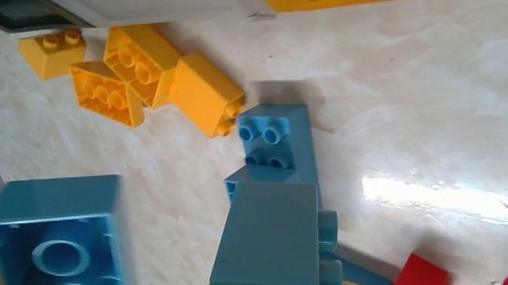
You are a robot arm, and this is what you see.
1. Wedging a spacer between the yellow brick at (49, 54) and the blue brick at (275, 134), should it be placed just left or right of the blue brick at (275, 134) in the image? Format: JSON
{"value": "left"}
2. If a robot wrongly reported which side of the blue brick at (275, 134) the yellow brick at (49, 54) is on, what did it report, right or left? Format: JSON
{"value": "right"}
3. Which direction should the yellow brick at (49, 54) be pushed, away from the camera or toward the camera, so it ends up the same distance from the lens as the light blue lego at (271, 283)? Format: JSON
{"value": "toward the camera"}
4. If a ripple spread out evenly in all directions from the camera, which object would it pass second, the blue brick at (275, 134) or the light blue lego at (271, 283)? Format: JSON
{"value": "the blue brick"}
